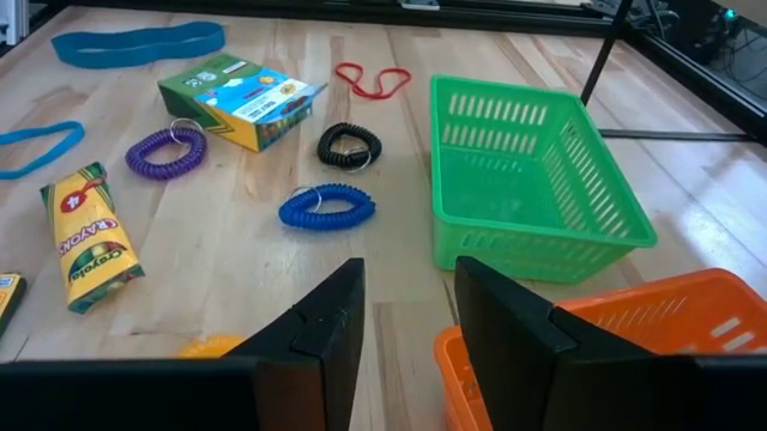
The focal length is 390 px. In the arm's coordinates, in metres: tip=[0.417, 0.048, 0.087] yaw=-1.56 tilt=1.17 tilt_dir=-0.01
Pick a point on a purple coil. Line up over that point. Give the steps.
Purple coil: at (165, 171)
Spot straight below the gripper: (395, 413)
Gap right in the picture ≈ -0.155 m
Gap up in the picture ≈ 0.144 m
Picture right, in the arm's axes = (cos(yaw), sin(yaw)) = (cos(-1.56), sin(-1.56)) = (0.011, -1.000)
Picture up, in the arm's axes = (-sin(yaw), cos(yaw)) = (1.000, 0.011)
Move = gap right × picture right + gap up × picture up = -0.155 × (0.011, -1.000) + 0.144 × (1.000, 0.011) = (0.142, 0.157) m
Goal = tip + move = (0.417, 0.048) + (0.142, 0.157) = (0.559, 0.205) m
Length of the move = √(0.142² + 0.157²) = 0.212 m
Lined up before moving (within 0.02 m)? 0.212 ≥ 0.02, so no
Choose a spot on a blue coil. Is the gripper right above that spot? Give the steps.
Blue coil: at (296, 217)
Spot straight below the gripper: (395, 413)
Gap right in the picture ≈ -0.061 m
Gap up in the picture ≈ 0.108 m
Picture right, in the arm's axes = (cos(yaw), sin(yaw)) = (cos(-1.56), sin(-1.56)) = (0.011, -1.000)
Picture up, in the arm's axes = (-sin(yaw), cos(yaw)) = (1.000, 0.011)
Move = gap right × picture right + gap up × picture up = -0.061 × (0.011, -1.000) + 0.108 × (1.000, 0.011) = (0.107, 0.062) m
Goal = tip + move = (0.417, 0.048) + (0.107, 0.062) = (0.524, 0.110) m
Length of the move = √(0.107² + 0.062²) = 0.124 m
Lined up (within 0.02 m)? 0.124 ≥ 0.02, so no
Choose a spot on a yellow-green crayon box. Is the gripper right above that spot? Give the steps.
Yellow-green crayon box: at (246, 101)
Spot straight below the gripper: (395, 413)
Gap right in the picture ≈ -0.114 m
Gap up in the picture ≈ 0.207 m
Picture right, in the arm's axes = (cos(yaw), sin(yaw)) = (cos(-1.56), sin(-1.56)) = (0.011, -1.000)
Picture up, in the arm's axes = (-sin(yaw), cos(yaw)) = (1.000, 0.011)
Move = gap right × picture right + gap up × picture up = -0.114 × (0.011, -1.000) + 0.207 × (1.000, 0.011) = (0.206, 0.116) m
Goal = tip + move = (0.417, 0.048) + (0.206, 0.116) = (0.623, 0.164) m
Length of the move = √(0.206² + 0.116²) = 0.236 m
Lined up (within 0.02 m)? 0.236 ≥ 0.02, so no
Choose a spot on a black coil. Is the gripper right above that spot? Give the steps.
Black coil: at (352, 161)
Spot straight below the gripper: (395, 413)
Gap right in the picture ≈ -0.030 m
Gap up in the picture ≈ 0.169 m
Picture right, in the arm's axes = (cos(yaw), sin(yaw)) = (cos(-1.56), sin(-1.56)) = (0.011, -1.000)
Picture up, in the arm's axes = (-sin(yaw), cos(yaw)) = (1.000, 0.011)
Move = gap right × picture right + gap up × picture up = -0.030 × (0.011, -1.000) + 0.169 × (1.000, 0.011) = (0.169, 0.032) m
Goal = tip + move = (0.417, 0.048) + (0.169, 0.032) = (0.586, 0.080) m
Length of the move = √(0.169² + 0.032²) = 0.172 m
Lined up (within 0.02 m)? 0.172 ≥ 0.02, so no
